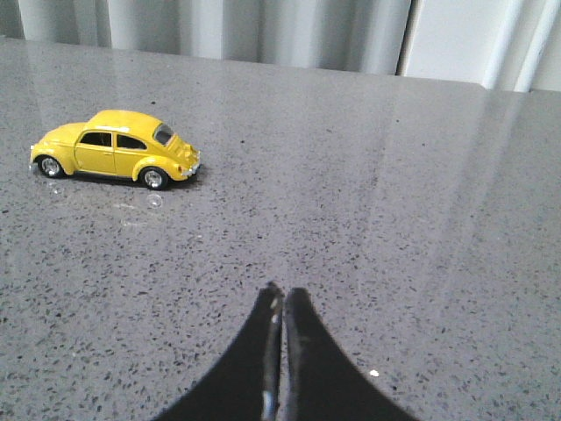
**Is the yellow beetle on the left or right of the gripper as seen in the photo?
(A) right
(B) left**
B

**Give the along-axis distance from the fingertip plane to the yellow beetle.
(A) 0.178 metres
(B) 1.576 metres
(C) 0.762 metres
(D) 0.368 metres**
A

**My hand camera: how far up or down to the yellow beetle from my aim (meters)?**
Up: 0.007 metres.

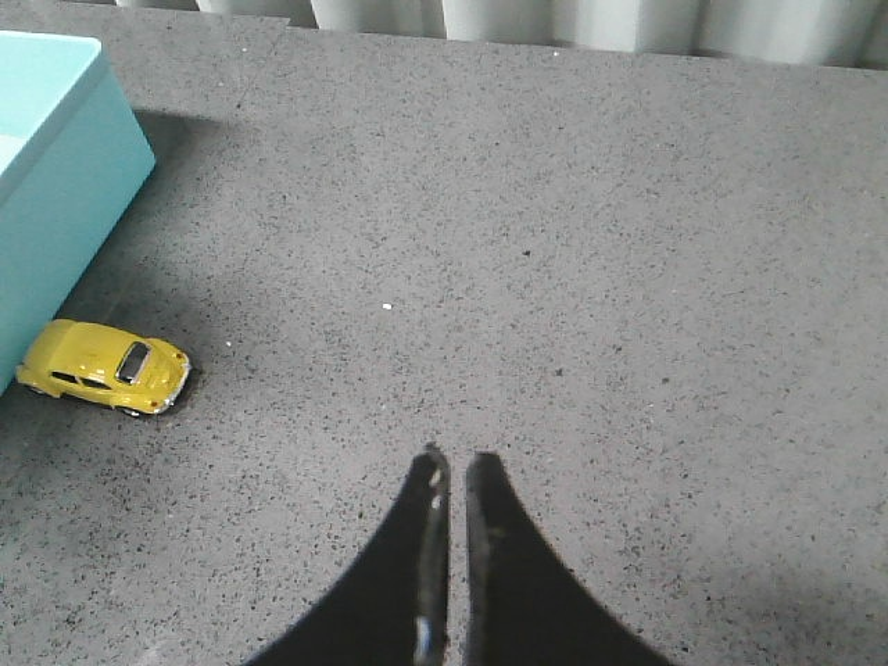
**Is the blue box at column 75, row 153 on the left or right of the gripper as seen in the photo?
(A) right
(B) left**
B

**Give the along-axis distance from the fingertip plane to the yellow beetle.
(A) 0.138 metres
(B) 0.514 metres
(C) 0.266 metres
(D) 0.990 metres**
C

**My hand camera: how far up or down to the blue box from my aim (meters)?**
Up: 0.014 metres.

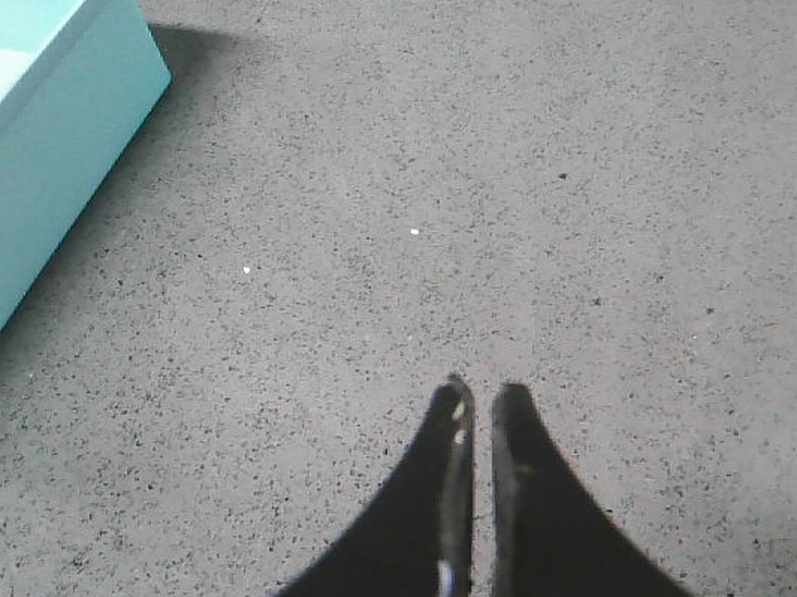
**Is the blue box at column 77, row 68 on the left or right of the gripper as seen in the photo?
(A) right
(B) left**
B

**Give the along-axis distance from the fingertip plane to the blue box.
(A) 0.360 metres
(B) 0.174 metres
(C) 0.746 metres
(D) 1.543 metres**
A

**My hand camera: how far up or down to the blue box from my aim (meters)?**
Up: 0.010 metres.

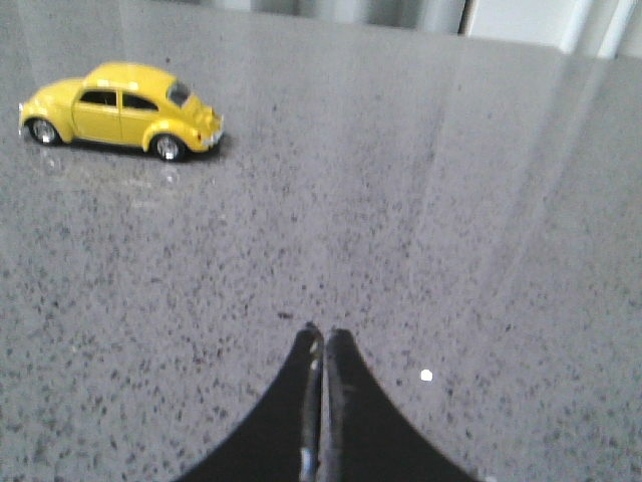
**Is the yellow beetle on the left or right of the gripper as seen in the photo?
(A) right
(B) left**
B

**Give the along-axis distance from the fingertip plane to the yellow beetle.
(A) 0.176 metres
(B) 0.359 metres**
A

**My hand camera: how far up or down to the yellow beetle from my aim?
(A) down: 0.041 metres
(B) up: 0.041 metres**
B

